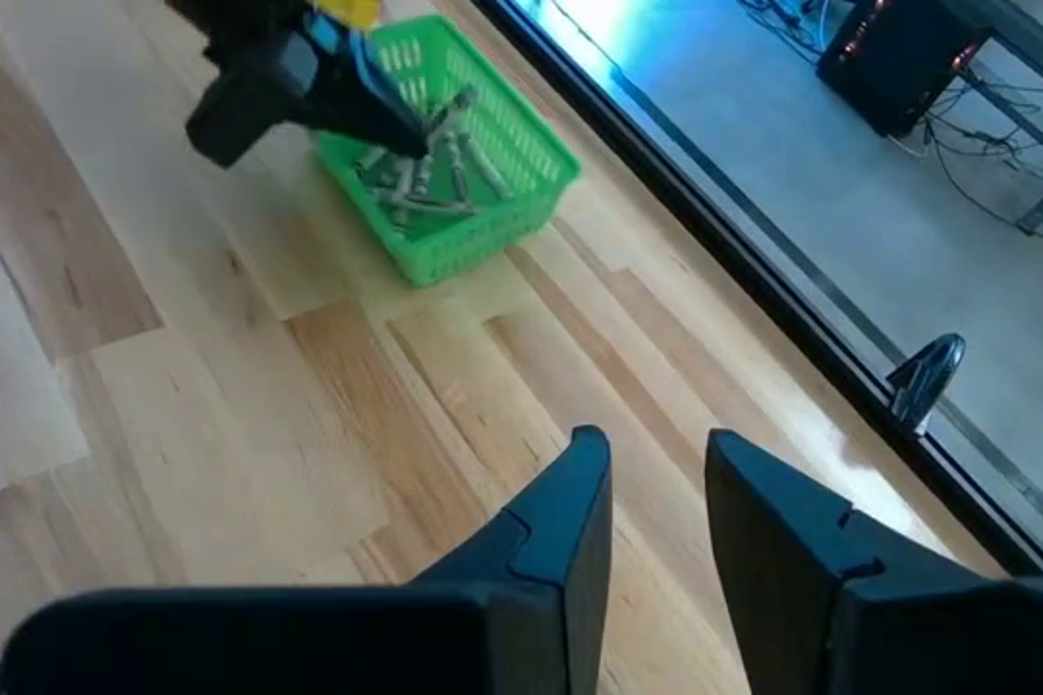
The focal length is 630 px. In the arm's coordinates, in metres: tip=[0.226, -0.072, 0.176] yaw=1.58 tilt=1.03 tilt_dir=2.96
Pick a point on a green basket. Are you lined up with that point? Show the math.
Green basket: at (427, 55)
Spot straight below the gripper: (494, 663)
Offset right in the image ≈ -0.088 m
Offset up in the image ≈ 0.336 m
Image right, in the arm's axes = (cos(yaw), sin(yaw)) = (cos(1.58), sin(1.58)) = (-0.009, 1.000)
Image up, in the arm's axes = (-sin(yaw), cos(yaw)) = (-1.000, -0.009)
Move = offset right * image right + offset up * image up = -0.088 * (-0.009, 1.000) + 0.336 * (-1.000, -0.009) = (-0.335, -0.091) m
Target = tip + move = (0.226, -0.072) + (-0.335, -0.091) = (-0.109, -0.163) m
Length of the move = sqrt((-0.335)^2 + (-0.091)^2) = 0.347 m
Lined up (within 0.02 m)? 0.347 >= 0.02, so no
